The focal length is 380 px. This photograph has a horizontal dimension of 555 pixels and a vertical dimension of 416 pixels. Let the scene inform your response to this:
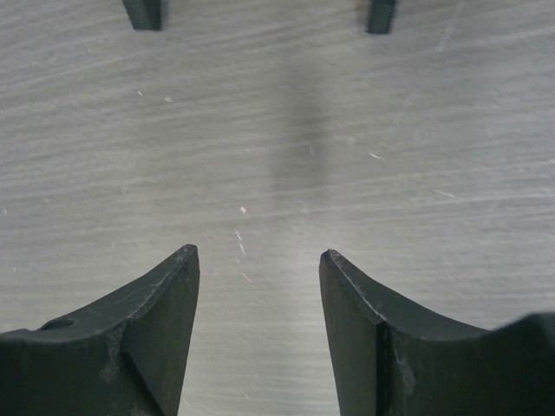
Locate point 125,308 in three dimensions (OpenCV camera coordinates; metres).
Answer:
(-0.035, 0.023, 0.086)

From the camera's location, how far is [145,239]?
0.28 m

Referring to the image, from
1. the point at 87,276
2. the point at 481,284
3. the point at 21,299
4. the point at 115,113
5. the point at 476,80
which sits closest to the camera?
the point at 476,80

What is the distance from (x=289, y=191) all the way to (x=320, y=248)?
4.4 centimetres

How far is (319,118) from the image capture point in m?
0.24

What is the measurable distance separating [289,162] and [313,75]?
56mm

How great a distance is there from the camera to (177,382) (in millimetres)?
110

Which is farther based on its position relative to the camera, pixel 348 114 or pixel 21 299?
pixel 21 299

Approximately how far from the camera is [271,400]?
297 millimetres

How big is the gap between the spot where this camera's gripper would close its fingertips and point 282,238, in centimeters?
11.3

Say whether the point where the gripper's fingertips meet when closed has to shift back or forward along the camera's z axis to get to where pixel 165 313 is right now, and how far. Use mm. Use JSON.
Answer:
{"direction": "back", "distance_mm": 54}

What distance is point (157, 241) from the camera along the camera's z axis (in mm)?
282

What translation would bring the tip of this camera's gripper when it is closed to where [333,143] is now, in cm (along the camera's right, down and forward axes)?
(4.3, -6.1, 9.1)

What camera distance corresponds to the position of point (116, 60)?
254 millimetres

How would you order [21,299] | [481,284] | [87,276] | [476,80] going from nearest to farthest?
[476,80] → [481,284] → [87,276] → [21,299]

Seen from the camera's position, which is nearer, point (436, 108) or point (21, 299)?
point (436, 108)

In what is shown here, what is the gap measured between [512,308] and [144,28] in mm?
295

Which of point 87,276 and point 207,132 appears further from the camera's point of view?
point 87,276

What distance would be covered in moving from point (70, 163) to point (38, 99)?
0.05m

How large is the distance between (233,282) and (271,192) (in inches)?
2.95

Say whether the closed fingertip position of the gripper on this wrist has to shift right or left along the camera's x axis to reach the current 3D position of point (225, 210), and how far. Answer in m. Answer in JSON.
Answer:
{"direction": "left", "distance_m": 0.029}

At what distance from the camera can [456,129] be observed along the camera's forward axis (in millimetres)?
224

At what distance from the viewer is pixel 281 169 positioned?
0.25 metres

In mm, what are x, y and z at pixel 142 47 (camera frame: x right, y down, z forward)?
(-90, -108, 248)

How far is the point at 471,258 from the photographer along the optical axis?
240 millimetres

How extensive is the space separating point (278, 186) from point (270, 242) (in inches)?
1.59

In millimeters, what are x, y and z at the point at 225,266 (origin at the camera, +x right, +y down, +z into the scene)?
(-39, 43, 276)
